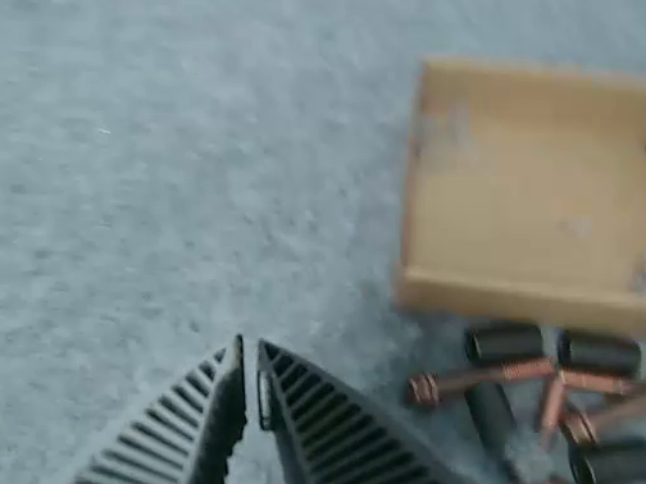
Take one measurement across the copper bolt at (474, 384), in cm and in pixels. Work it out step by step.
True size ≈ 7.0 cm
Edges: (407, 393), (552, 374)
Size in the image = √((552 - 407)² + (393 - 374)²) = 146 px
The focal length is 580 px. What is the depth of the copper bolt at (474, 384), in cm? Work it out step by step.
Depth = focal length × true size / size in the image = 580 × 7.0 / 146 = 27.8 cm
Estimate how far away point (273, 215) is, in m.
0.33
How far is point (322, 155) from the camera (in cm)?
35.6
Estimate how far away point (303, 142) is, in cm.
36.1
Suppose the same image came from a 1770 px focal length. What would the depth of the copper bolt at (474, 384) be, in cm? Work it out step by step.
Depth = focal length × true size / size in the image = 1770 × 7.0 / 146 = 84.9 cm
